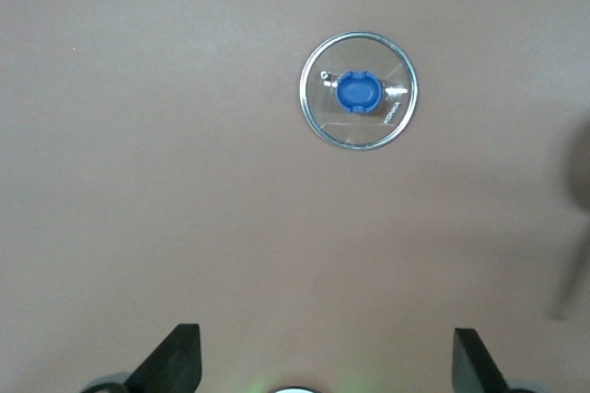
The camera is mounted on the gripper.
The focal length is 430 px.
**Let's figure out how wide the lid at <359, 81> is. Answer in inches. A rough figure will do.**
roughly 7 inches

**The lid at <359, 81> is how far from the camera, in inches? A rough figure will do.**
roughly 23 inches

